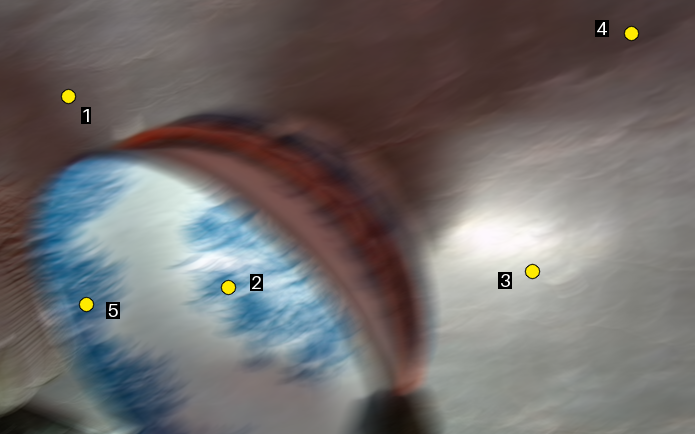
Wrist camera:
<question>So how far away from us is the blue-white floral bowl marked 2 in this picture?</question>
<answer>0.163 metres</answer>
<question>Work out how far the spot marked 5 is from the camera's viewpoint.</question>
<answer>0.143 metres</answer>
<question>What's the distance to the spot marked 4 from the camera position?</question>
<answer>0.113 metres</answer>
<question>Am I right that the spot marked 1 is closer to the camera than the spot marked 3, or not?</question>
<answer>no</answer>
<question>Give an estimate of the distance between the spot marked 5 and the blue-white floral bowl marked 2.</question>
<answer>0.045 metres</answer>
